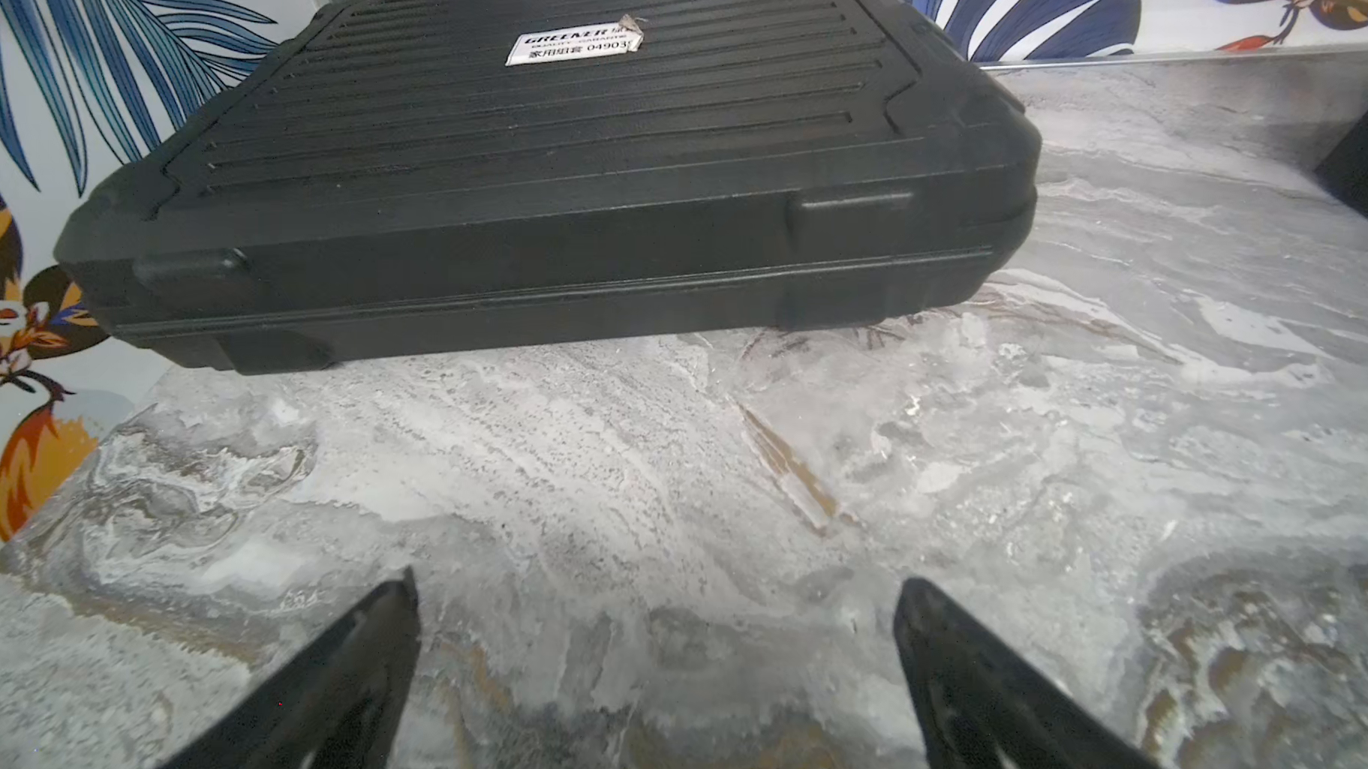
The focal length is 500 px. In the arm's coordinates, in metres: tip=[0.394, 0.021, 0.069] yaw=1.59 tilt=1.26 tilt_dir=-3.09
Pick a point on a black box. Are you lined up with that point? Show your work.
Black box: pixel (783, 169)
Going straight down, the gripper lands at: (674, 688)
Gap right in the picture ≈ 0.041 m
Gap up in the picture ≈ 0.109 m
Picture right, in the arm's axes = (cos(yaw), sin(yaw)) = (cos(1.59), sin(1.59)) = (-0.019, 1.000)
Picture up, in the arm's axes = (-sin(yaw), cos(yaw)) = (-1.000, -0.019)
Move = gap right × picture right + gap up × picture up = 0.041 × (-0.019, 1.000) + 0.109 × (-1.000, -0.019) = (-0.110, 0.039) m
Target = tip + move = (0.394, 0.021) + (-0.110, 0.039) = (0.284, 0.060) m
Distance to move = √((-0.110)² + 0.039²) = 0.117 m
Lined up (within 0.02 m)? 0.117 ≥ 0.02, so no
